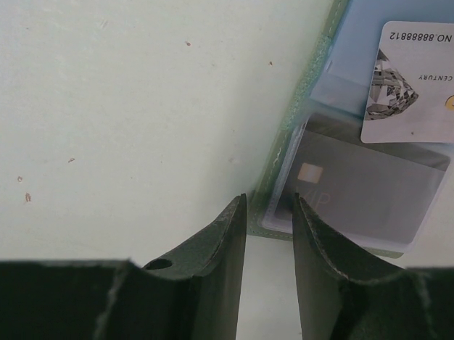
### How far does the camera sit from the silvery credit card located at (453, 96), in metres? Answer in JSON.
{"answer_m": 0.137}

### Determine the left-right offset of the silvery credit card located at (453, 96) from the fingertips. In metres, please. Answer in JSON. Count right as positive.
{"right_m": 0.082}

